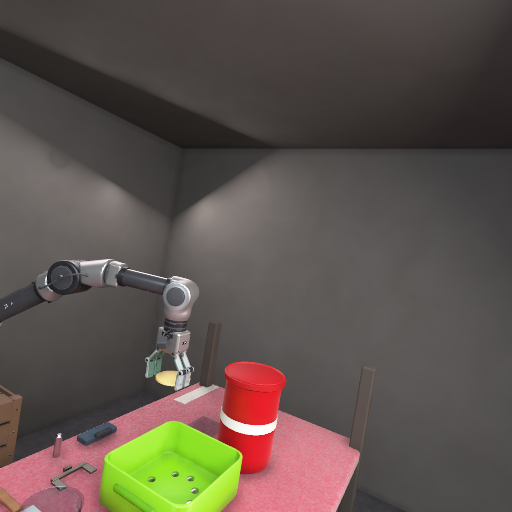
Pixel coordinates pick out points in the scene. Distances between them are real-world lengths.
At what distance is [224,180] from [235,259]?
0.686 meters

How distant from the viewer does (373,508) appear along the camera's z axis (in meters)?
2.142

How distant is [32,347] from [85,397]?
0.661 metres

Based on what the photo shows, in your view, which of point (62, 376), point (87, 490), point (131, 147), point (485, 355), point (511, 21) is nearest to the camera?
point (87, 490)

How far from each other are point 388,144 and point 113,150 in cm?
194.6

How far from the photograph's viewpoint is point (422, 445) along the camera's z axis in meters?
2.139

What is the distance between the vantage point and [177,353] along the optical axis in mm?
961

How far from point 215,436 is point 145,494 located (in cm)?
48.0

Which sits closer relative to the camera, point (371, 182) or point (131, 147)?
point (371, 182)

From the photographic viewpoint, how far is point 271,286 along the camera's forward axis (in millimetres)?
2685

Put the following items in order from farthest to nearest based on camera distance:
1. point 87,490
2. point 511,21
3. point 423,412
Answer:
point 423,412 → point 511,21 → point 87,490

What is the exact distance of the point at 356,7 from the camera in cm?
109.6

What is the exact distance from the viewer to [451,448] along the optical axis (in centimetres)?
206.7

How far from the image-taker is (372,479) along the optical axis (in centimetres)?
226.4

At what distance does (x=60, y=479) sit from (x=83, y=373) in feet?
6.193

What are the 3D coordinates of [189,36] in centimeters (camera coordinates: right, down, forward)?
(-26.9, -88.7, 139.7)

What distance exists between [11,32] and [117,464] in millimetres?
1874

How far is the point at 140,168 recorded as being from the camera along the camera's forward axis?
9.208ft

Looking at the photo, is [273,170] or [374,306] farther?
[273,170]

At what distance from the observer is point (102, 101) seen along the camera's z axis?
229.4 centimetres

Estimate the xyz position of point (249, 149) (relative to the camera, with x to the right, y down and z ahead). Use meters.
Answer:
(-0.054, -0.877, 2.848)

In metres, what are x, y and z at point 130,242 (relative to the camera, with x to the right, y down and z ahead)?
(-1.026, -0.110, 2.829)
